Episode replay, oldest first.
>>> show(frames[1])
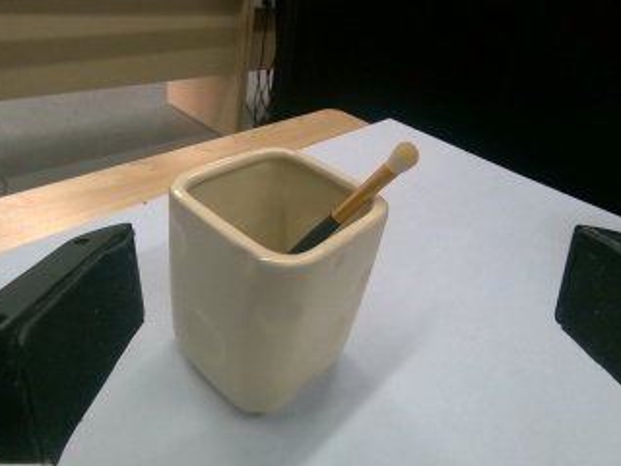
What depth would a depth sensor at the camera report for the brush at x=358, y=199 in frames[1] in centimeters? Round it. 20 centimetres
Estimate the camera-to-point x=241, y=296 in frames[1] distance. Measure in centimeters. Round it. 17 centimetres
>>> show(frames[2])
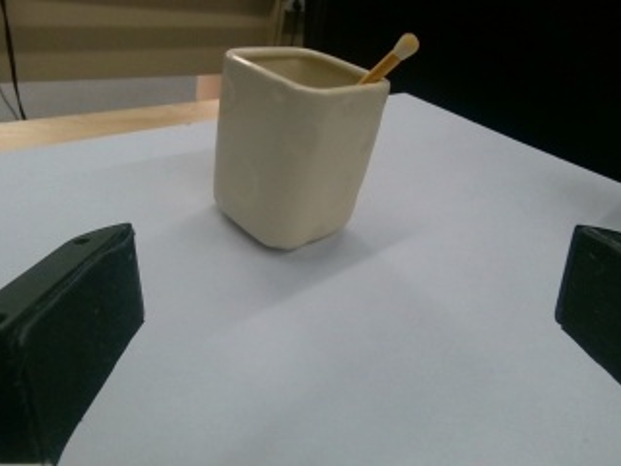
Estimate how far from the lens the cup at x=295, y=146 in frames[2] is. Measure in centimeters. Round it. 23 centimetres
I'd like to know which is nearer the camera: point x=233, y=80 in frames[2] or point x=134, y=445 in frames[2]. Point x=134, y=445 in frames[2]
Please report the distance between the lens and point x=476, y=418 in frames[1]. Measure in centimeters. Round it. 24 centimetres
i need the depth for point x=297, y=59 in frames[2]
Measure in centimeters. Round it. 29 centimetres
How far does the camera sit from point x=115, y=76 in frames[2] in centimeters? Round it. 149 centimetres
